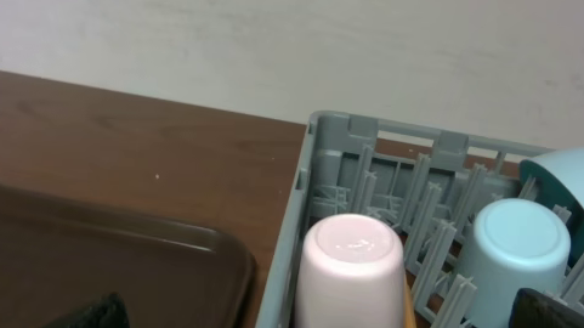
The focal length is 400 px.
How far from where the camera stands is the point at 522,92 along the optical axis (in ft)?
1.809

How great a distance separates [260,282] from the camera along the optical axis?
312 millimetres

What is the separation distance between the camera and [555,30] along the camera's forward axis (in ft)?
1.684

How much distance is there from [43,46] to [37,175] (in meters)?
0.317

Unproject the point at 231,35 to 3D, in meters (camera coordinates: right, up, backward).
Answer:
(-0.086, 0.183, -0.576)

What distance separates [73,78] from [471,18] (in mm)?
602

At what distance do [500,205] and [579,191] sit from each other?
0.107m

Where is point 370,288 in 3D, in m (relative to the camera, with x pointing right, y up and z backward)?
(0.040, -0.062, -0.193)

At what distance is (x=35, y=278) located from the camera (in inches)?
11.49

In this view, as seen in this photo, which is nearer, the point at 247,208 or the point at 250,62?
the point at 247,208

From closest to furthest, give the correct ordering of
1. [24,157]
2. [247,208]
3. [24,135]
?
[247,208]
[24,157]
[24,135]

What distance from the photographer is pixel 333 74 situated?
1.896 ft

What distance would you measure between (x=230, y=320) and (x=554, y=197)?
29.4 centimetres

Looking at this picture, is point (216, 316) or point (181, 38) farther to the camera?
point (181, 38)

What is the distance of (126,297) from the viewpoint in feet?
0.939

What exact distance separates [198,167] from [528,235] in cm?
34.0

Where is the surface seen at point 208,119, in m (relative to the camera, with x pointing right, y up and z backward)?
(-0.120, 0.063, -0.578)

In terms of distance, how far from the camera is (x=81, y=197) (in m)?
0.386

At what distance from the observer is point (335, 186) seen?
421 millimetres

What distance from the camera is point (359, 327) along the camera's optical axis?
0.658 feet

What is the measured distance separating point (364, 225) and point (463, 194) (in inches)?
8.98

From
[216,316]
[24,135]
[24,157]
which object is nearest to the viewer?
[216,316]

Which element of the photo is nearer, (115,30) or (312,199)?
(312,199)
